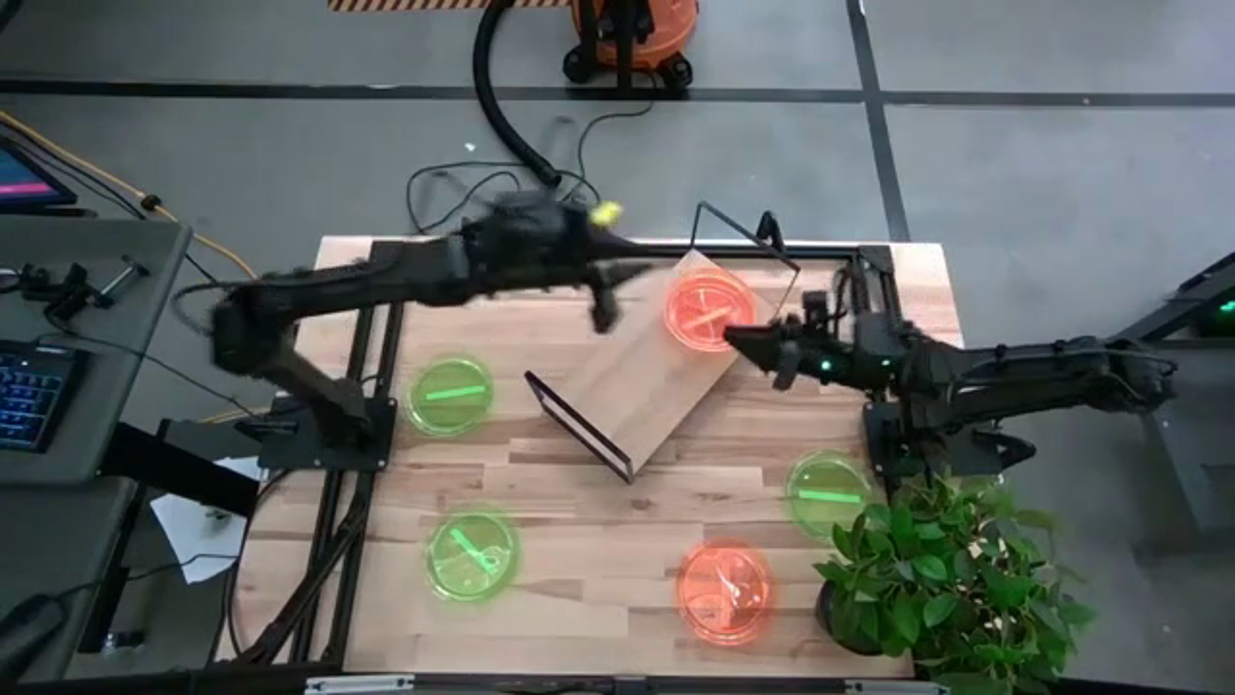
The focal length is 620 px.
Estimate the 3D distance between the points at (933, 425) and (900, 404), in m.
0.07
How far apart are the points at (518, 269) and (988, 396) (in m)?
0.67
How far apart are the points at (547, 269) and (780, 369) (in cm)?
30.0
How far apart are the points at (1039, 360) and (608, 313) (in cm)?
51.3
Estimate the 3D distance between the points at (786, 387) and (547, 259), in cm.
32.1
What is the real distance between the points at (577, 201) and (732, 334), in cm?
26.7
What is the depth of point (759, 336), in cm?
78.9
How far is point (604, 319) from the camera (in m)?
0.72
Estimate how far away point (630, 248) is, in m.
0.79
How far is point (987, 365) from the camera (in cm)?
74.5
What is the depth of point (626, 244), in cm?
78.6
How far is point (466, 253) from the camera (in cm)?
69.6
